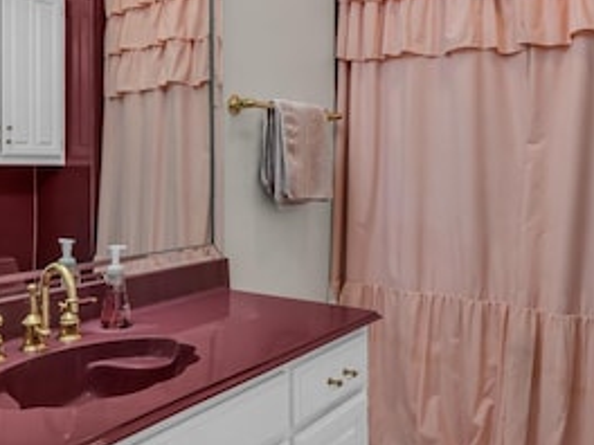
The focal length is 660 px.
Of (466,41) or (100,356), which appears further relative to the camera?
(466,41)

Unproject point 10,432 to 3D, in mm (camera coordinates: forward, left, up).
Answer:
(918, 402, -290)

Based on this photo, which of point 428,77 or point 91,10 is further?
point 428,77

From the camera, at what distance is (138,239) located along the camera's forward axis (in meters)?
1.69

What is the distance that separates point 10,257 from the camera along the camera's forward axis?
1.36 metres

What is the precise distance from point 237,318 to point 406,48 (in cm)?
123

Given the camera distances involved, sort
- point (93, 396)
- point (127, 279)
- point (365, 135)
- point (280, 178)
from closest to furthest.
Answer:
point (93, 396), point (127, 279), point (280, 178), point (365, 135)

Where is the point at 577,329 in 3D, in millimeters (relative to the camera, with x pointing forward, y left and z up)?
(2154, -851, -319)

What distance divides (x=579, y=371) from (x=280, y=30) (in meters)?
1.42

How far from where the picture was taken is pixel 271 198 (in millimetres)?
2137

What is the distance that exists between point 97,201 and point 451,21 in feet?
4.45

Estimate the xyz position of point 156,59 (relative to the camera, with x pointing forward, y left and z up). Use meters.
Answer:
(1.71, 0.38, 0.43)

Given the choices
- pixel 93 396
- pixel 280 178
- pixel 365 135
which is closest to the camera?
pixel 93 396

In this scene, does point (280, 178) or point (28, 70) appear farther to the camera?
point (280, 178)

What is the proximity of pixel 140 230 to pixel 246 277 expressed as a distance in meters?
0.46

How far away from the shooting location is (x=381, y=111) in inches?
95.6

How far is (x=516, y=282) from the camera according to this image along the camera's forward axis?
7.24ft

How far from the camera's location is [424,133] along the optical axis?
7.72 ft

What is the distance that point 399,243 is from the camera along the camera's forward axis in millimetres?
2426

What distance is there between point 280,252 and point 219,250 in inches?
13.0

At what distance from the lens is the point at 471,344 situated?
2.31m

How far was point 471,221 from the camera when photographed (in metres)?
2.28

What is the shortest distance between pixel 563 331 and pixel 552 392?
19cm
